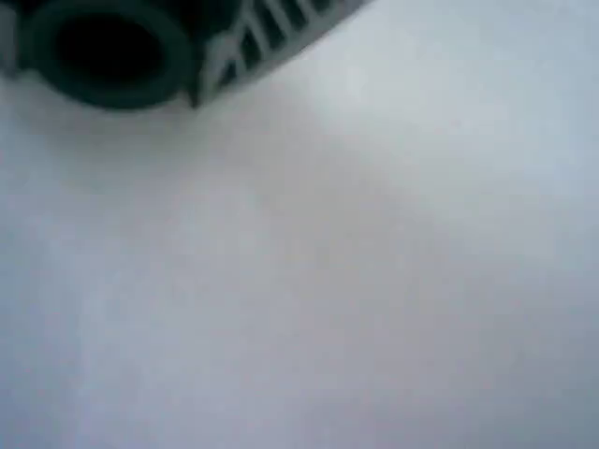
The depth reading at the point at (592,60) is 98 mm.
